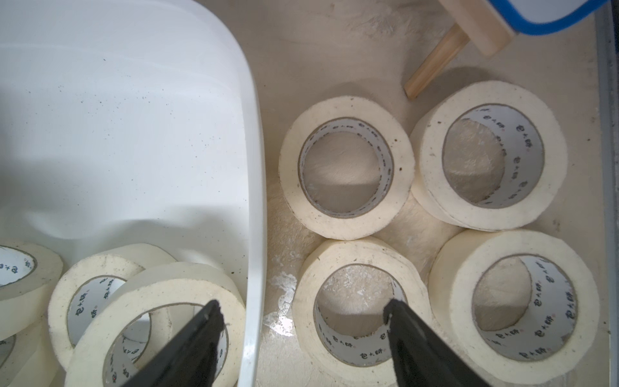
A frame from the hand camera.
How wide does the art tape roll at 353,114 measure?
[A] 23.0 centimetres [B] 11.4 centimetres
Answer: B
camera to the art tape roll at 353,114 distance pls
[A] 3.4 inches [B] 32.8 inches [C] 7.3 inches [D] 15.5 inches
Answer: C
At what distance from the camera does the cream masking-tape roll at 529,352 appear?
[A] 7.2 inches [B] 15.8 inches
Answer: A
